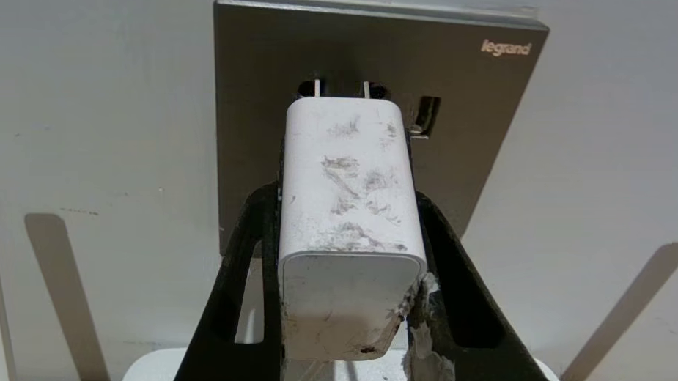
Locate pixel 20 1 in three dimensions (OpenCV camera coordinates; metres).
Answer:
(-0.084, -0.050, 0.122)

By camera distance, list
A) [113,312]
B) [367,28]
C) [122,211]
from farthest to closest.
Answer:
[113,312]
[122,211]
[367,28]

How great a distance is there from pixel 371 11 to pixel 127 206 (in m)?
0.105

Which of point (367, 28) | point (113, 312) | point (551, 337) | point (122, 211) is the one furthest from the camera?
point (551, 337)

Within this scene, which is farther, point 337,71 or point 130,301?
point 130,301

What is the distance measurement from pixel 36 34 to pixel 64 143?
35 mm

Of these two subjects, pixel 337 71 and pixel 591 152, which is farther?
pixel 591 152

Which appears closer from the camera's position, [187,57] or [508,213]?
[187,57]

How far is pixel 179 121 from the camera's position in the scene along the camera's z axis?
14.7 cm

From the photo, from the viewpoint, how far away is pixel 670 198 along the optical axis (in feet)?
0.616

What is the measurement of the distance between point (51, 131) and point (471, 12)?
130 mm

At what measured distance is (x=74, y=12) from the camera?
4.92 inches

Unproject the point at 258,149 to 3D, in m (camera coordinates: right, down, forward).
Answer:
(-0.025, -0.012, 0.144)

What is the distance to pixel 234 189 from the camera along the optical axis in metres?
0.152

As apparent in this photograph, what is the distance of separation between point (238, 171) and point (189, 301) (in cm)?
7.9

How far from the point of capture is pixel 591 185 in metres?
0.179

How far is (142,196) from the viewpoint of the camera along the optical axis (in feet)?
0.532

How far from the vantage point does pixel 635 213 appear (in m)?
0.190

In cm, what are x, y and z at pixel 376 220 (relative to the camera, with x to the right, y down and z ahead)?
(0.7, 0.6, 8.9)

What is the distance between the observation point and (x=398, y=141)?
10.3cm

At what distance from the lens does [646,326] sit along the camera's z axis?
23.7 cm
